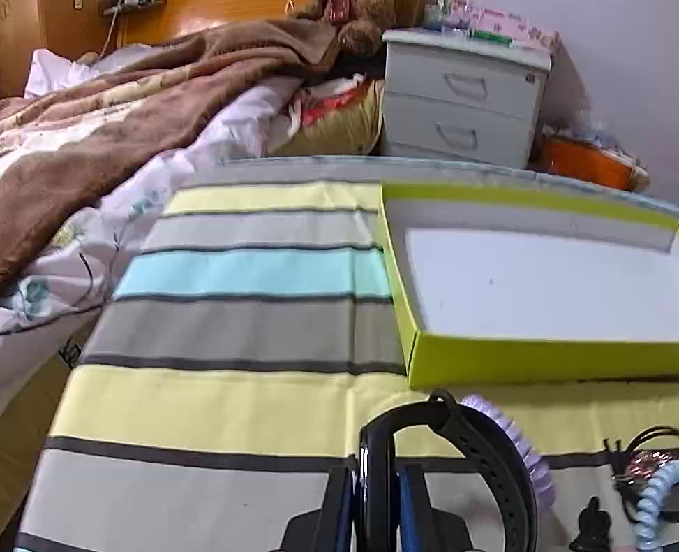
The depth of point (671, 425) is 17.0 cm.
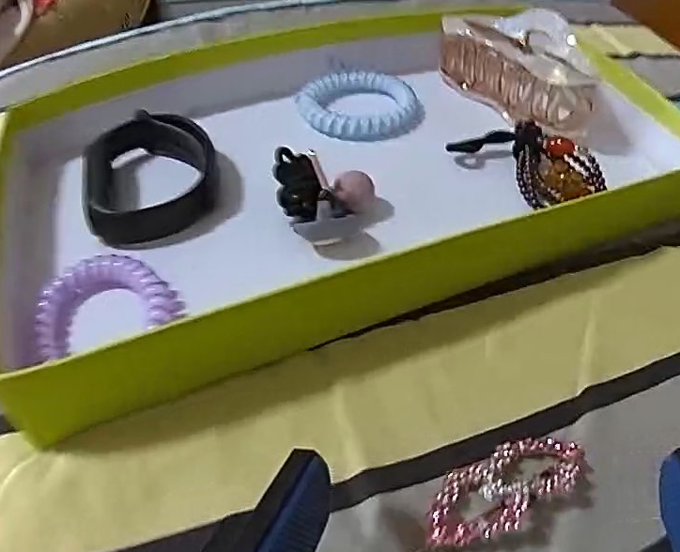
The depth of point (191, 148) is 22.5 cm.
